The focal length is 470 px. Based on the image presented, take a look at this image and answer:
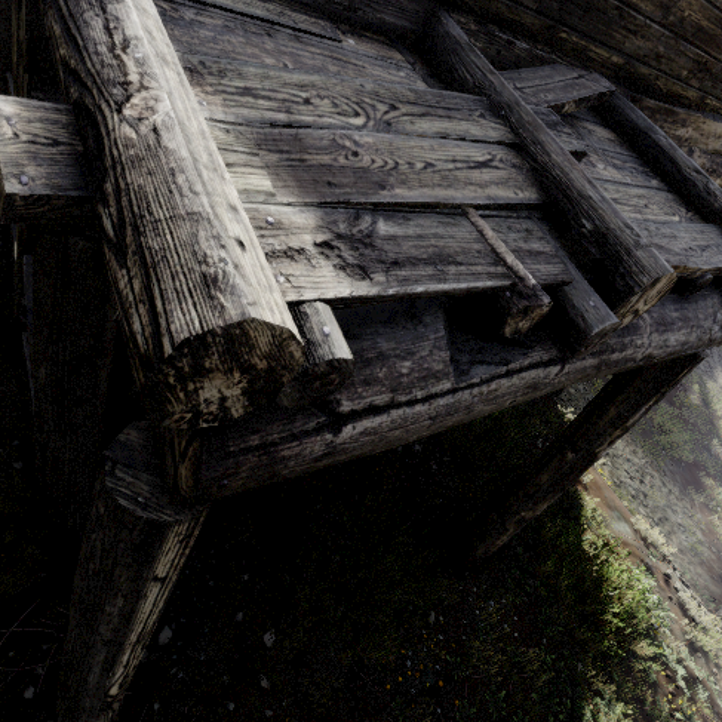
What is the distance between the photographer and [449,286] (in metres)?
1.82

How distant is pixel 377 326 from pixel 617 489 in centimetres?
1296

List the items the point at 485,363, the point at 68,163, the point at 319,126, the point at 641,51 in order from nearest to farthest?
1. the point at 68,163
2. the point at 319,126
3. the point at 485,363
4. the point at 641,51

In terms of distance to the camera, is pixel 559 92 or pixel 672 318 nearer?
pixel 672 318

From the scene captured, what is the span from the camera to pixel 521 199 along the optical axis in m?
2.42

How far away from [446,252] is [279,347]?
1.01m

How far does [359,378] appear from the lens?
5.62 ft

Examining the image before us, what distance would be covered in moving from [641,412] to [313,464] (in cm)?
409

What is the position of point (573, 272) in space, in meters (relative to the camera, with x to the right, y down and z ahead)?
(1.02, -0.44, 2.34)

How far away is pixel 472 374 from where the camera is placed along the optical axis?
6.79 ft

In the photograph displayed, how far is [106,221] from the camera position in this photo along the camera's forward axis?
1.23 metres

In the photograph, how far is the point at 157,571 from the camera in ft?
6.11

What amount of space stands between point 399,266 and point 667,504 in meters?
14.8

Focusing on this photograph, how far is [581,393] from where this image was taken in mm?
14504

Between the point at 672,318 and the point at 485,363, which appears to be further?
the point at 672,318

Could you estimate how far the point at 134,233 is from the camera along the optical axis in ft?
3.79

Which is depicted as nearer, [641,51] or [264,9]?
[264,9]

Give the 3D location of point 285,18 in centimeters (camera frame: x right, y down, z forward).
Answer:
(-40, -181, 234)

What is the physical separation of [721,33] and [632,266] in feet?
13.9

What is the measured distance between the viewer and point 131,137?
124 centimetres

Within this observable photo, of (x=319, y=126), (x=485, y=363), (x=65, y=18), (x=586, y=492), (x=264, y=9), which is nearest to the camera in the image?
(x=65, y=18)

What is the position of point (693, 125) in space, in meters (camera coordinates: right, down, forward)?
(3.93, -2.82, 5.69)

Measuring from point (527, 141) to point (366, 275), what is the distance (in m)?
1.66
